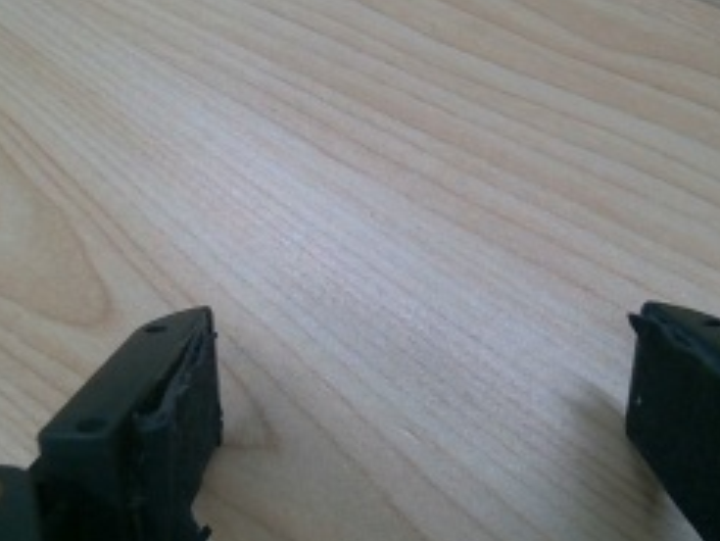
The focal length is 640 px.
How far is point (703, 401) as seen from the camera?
7.4 centimetres

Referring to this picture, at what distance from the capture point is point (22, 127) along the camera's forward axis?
14.5 centimetres

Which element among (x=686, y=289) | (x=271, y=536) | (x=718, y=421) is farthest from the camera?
(x=686, y=289)

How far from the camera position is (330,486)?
0.101 meters

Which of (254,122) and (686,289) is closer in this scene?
(686,289)

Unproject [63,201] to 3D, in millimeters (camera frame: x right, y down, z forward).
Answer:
(-61, -14, 133)

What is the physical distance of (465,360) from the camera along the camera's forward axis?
0.370ft

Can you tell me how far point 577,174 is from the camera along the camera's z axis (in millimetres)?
135

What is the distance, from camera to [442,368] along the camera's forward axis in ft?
0.367

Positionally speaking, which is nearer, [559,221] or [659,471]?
[659,471]

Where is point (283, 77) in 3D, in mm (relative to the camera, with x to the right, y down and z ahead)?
(-18, -45, 152)

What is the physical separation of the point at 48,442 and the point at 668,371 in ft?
0.238

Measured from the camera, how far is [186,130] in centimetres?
14.3

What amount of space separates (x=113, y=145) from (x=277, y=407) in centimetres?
7.2

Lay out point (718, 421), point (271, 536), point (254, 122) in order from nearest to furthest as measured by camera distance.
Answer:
1. point (718, 421)
2. point (271, 536)
3. point (254, 122)

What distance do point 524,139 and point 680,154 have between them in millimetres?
33

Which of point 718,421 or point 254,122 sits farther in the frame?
point 254,122

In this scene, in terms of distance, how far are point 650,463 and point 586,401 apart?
1.6 centimetres

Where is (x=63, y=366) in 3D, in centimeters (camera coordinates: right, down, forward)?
(-5.2, 1.7, 11.3)

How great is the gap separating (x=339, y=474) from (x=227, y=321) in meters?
0.035

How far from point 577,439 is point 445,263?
1.59 inches

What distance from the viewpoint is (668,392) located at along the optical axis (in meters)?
0.081

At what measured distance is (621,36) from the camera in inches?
6.22
